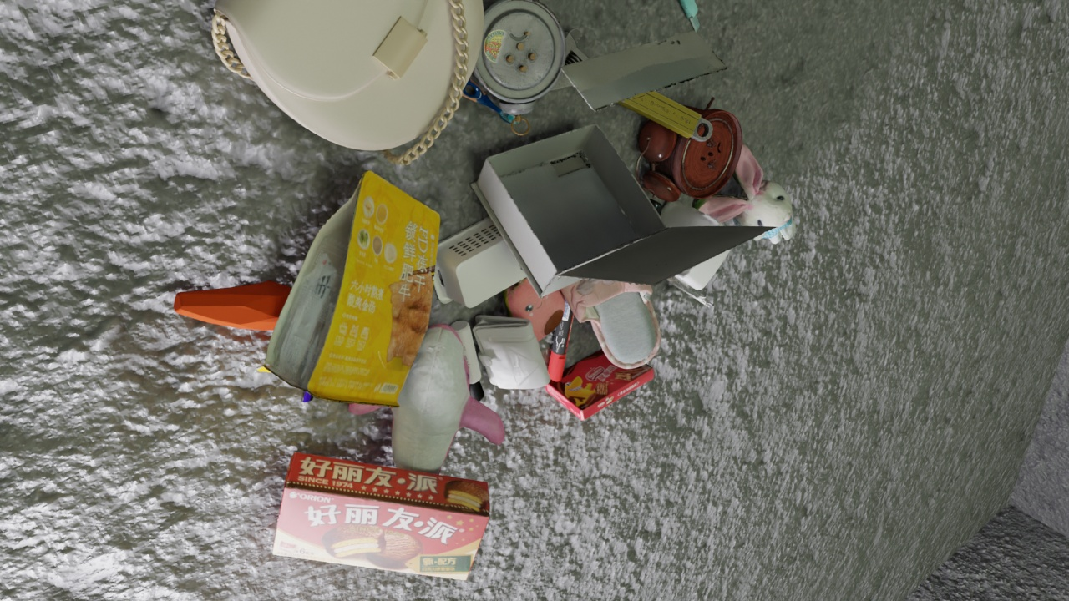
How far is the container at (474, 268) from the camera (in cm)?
91.5
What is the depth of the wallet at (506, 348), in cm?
98.2
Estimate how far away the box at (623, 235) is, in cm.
80.1
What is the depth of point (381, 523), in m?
0.876
